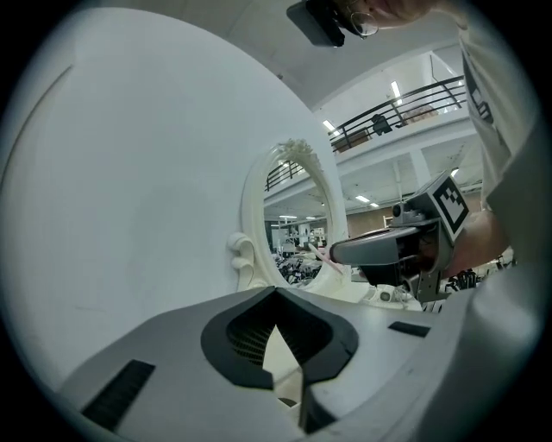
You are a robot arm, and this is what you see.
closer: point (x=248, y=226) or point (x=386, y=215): point (x=248, y=226)
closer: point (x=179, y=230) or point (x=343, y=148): point (x=179, y=230)
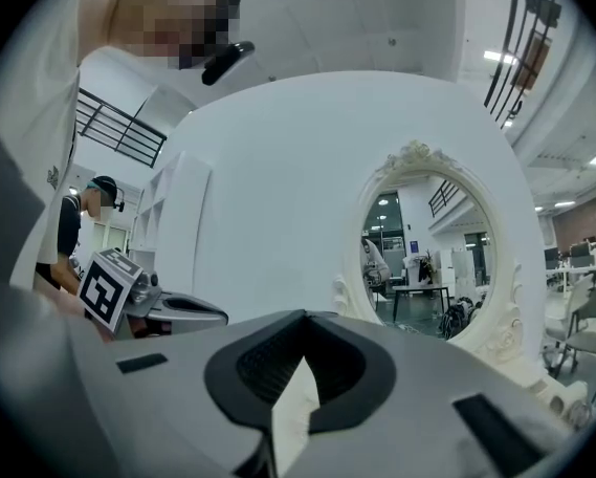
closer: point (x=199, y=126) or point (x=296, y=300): point (x=296, y=300)
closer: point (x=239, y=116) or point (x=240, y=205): point (x=240, y=205)
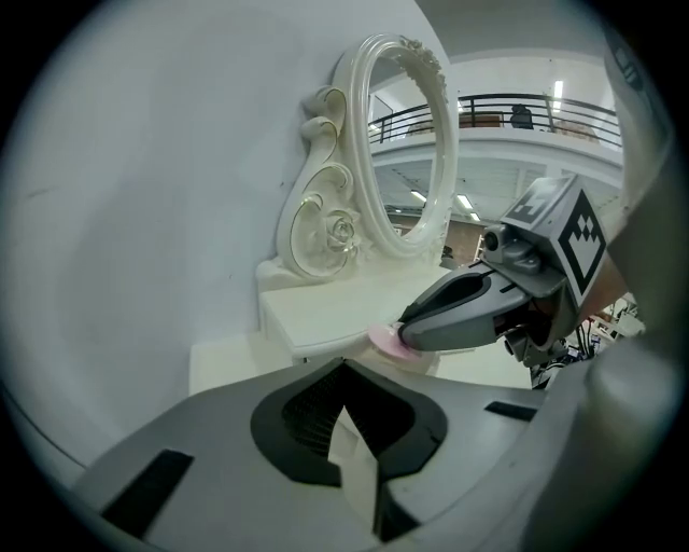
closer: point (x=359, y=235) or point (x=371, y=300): point (x=371, y=300)
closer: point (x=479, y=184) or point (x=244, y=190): point (x=244, y=190)
